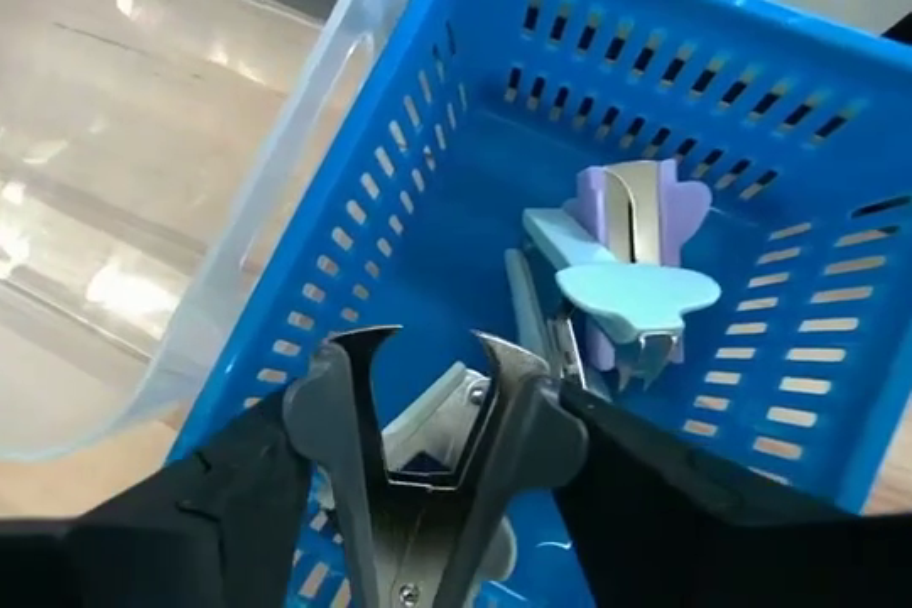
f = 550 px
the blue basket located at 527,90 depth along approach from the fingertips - 66mm
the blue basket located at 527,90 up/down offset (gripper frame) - 58mm up
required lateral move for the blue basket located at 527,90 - right
